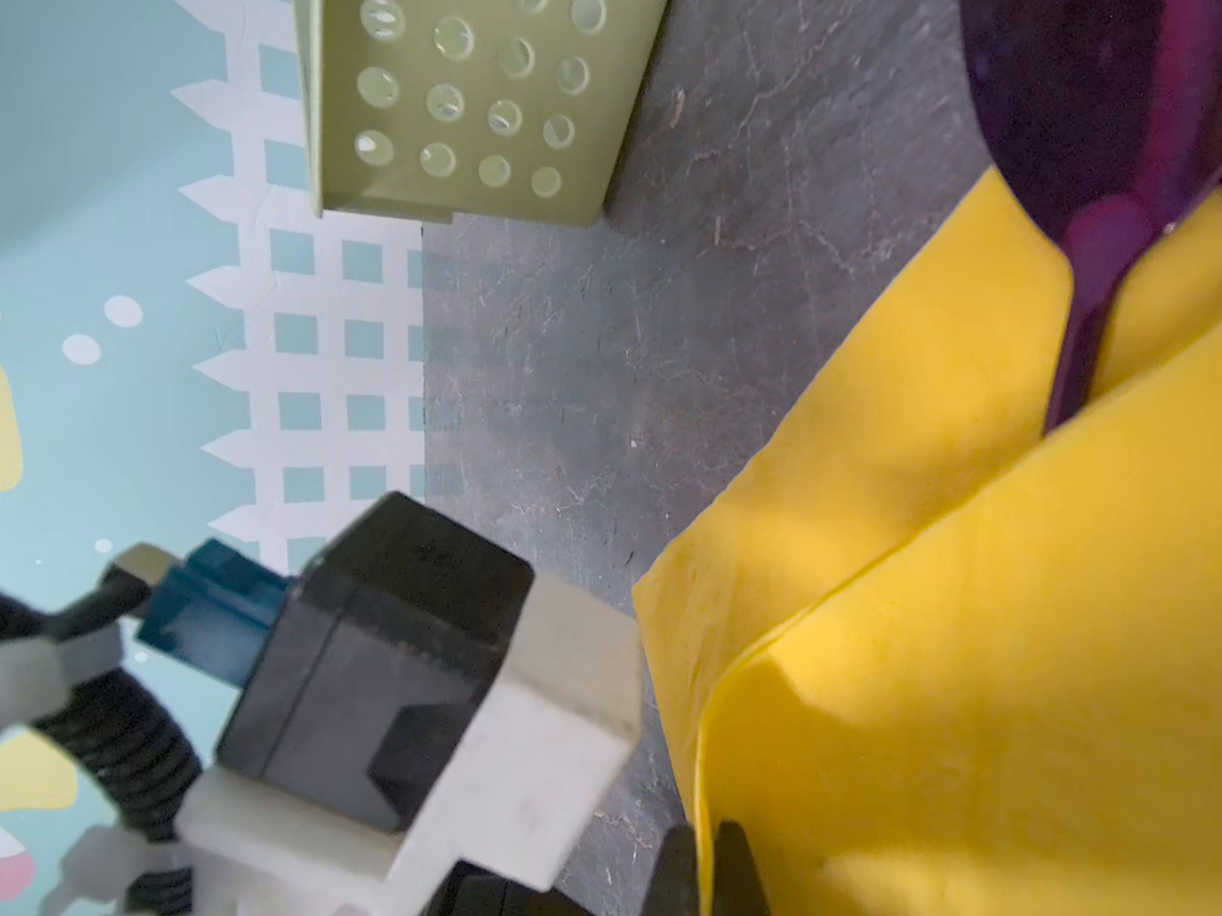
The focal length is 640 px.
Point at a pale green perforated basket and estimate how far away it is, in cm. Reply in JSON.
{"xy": [473, 68], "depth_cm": 16.0}
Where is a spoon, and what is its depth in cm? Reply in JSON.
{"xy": [1126, 61], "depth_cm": 7.8}
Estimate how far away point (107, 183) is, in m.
0.448
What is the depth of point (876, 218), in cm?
11.9
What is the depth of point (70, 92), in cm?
42.8
